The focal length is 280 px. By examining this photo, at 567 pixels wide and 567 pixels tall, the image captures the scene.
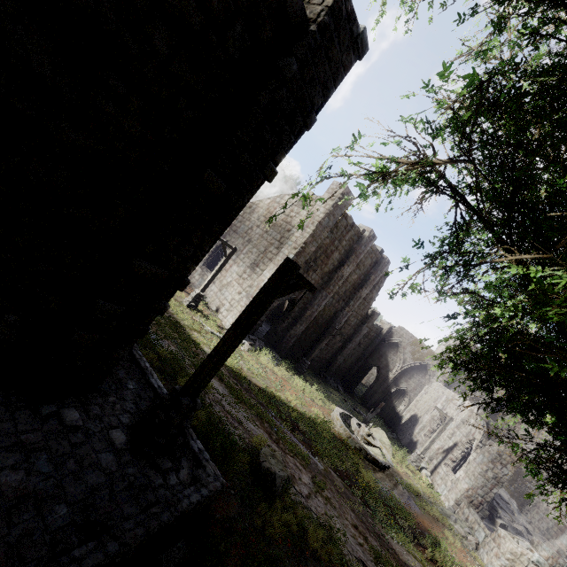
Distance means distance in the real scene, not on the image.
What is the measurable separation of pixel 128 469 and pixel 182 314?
35.6 ft

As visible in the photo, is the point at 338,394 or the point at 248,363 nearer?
the point at 248,363

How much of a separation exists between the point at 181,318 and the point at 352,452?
11356 millimetres

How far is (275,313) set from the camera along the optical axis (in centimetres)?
3002

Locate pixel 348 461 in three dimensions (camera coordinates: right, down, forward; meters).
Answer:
(3.03, 8.26, 13.19)

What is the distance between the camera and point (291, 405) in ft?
48.6

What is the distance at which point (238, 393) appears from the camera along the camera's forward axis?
11805mm

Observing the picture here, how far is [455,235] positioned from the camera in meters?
3.73

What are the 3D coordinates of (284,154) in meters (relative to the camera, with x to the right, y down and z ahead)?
(0.03, -2.68, 5.90)

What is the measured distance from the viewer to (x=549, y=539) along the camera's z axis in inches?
1019

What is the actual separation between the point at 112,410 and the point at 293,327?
55.7 feet

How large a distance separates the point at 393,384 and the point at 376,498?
22915mm

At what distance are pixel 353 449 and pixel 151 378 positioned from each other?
12.1m

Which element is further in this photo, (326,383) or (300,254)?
(326,383)

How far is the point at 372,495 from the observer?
39.3 ft

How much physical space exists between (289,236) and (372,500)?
15.1 metres

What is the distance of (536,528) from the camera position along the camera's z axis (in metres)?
27.4

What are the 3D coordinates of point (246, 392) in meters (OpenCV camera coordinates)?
(-1.63, 4.81, 12.55)

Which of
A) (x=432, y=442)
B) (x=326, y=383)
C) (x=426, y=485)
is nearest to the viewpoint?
(x=426, y=485)

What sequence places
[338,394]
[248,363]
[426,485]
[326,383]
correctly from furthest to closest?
[326,383] > [338,394] > [426,485] > [248,363]

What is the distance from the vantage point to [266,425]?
11.2 meters

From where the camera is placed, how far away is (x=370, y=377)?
2153 inches

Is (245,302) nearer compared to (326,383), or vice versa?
(245,302)
